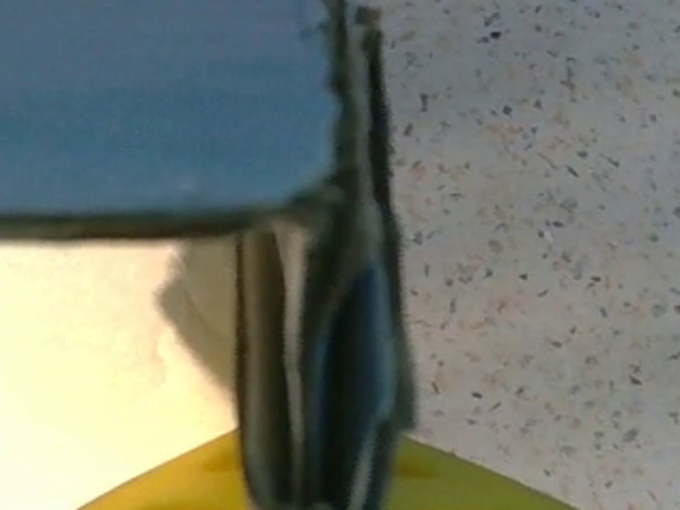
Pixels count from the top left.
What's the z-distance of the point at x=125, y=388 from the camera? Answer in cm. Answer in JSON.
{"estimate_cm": 14.1}
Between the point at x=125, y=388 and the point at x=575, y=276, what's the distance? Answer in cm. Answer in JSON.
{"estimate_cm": 11.5}
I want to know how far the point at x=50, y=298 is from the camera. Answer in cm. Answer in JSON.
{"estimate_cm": 13.7}
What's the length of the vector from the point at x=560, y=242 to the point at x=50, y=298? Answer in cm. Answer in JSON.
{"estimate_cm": 12.4}
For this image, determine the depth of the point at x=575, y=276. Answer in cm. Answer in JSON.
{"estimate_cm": 20.8}
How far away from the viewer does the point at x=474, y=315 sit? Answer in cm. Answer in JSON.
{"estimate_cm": 20.1}
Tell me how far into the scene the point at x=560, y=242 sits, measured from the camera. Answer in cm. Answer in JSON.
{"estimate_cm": 20.9}
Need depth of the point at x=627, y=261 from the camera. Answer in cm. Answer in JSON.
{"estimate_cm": 21.2}
